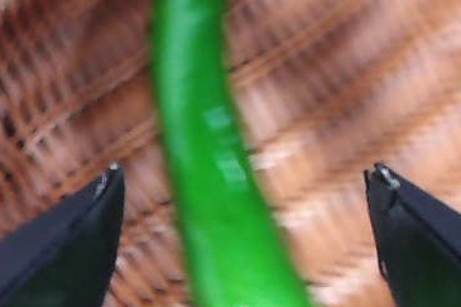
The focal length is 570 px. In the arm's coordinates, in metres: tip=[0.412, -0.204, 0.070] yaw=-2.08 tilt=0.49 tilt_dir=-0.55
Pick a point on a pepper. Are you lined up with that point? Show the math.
Pepper: at (251, 296)
Spot straight below the gripper: (246, 179)
Gap right in the picture ≈ 0.001 m
Gap up in the picture ≈ -0.029 m
Picture right, in the arm's axes = (cos(yaw), sin(yaw)) = (cos(-2.08), sin(-2.08)) = (-0.487, -0.873)
Picture up, in the arm's axes = (-sin(yaw), cos(yaw)) = (0.873, -0.487)
Move = gap right × picture right + gap up × picture up = 0.001 × (-0.487, -0.873) + (-0.029) × (0.873, -0.487) = (-0.026, 0.013) m
Target = tip + move = (0.412, -0.204) + (-0.026, 0.013) = (0.386, -0.191) m
Length of the move = √((-0.026)² + 0.013²) = 0.029 m
Lined up (within 0.02 m)? 0.029 ≥ 0.02, so no
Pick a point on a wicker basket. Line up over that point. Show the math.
Wicker basket: at (436, 18)
Spot straight below the gripper: (246, 179)
Gap right in the picture ≈ 0.062 m
Gap up in the picture ≈ 0.049 m
Picture right, in the arm's axes = (cos(yaw), sin(yaw)) = (cos(-2.08), sin(-2.08)) = (-0.487, -0.873)
Picture up, in the arm's axes = (-sin(yaw), cos(yaw)) = (0.873, -0.487)
Move = gap right × picture right + gap up × picture up = 0.062 × (-0.487, -0.873) + 0.049 × (0.873, -0.487) = (0.013, -0.078) m
Target = tip + move = (0.412, -0.204) + (0.013, -0.078) = (0.425, -0.282) m
Length of the move = √(0.013² + (-0.078)²) = 0.079 m
Already lined up (within 0.02 m)? 0.079 ≥ 0.02, so no
